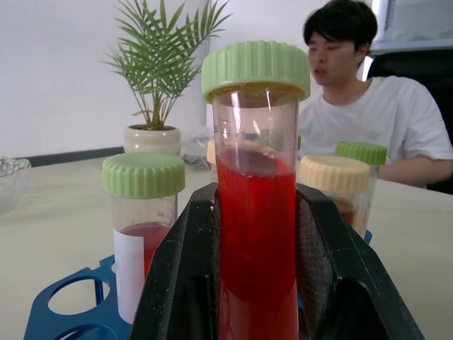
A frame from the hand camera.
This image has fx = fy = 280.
Question: If the ribbed pale green cap at 134,175 and the cream ribbed cap at 333,173 were swept leftward together in the camera's view, which of the ribbed pale green cap at 134,175 or the cream ribbed cap at 333,173 would be at the back, liable to be bumped from behind?
Answer: The cream ribbed cap

Question: Dragging the mouse pointer from the cream ribbed cap at 333,173 to the ribbed pale green cap at 134,175 in this image, which way would it move, right or left?
Answer: Left

